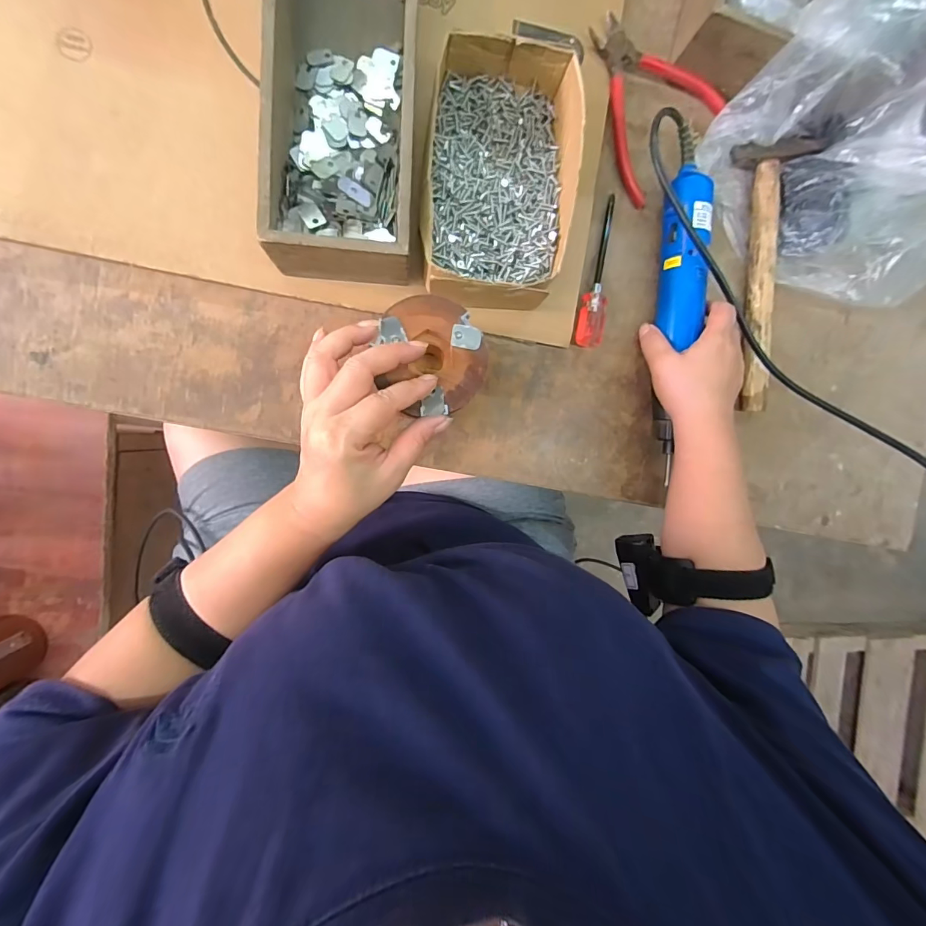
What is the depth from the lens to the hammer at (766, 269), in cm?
39.1
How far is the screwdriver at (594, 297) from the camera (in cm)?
38.1
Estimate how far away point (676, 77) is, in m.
0.37
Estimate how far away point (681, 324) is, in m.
0.36
